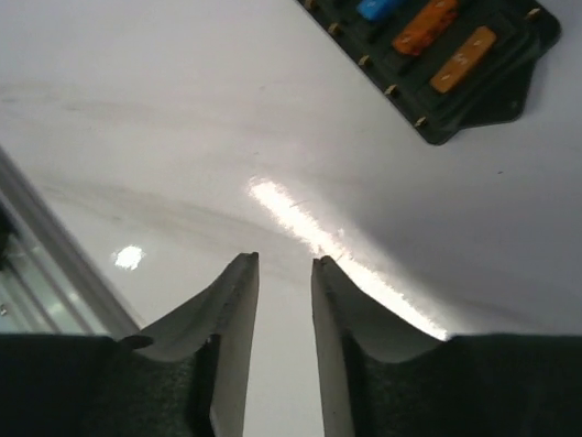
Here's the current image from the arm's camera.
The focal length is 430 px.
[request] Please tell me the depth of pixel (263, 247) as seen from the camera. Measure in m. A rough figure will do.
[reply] 0.21m
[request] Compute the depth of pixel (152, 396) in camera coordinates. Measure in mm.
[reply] 46mm
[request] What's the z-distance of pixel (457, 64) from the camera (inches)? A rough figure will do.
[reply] 5in
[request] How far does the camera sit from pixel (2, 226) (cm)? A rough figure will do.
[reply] 34cm
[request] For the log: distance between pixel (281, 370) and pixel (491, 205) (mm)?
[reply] 124mm
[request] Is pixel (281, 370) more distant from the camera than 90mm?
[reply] yes
